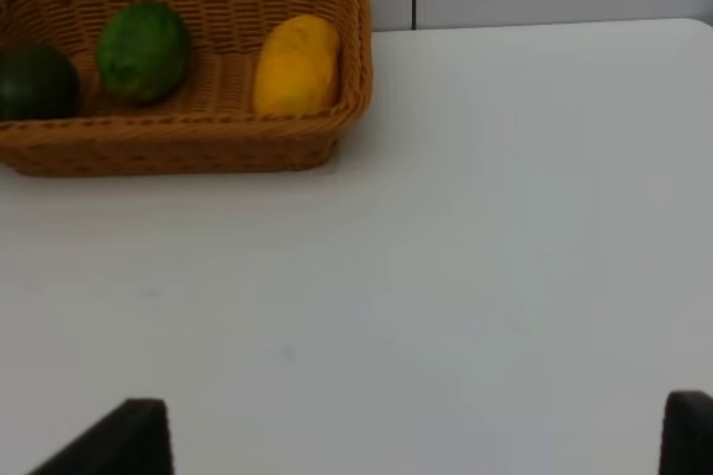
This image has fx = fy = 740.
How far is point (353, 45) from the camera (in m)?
0.543
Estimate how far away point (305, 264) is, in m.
0.475
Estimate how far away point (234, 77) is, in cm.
60.2
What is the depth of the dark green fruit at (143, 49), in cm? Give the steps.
Actual span: about 7.6 cm
Edges: (143, 1), (143, 104)
Apparent span = 104 - 1 = 103 px
Distance = focal length * actual span / apparent span = 740 * 7.6 / 103 = 54.6 cm
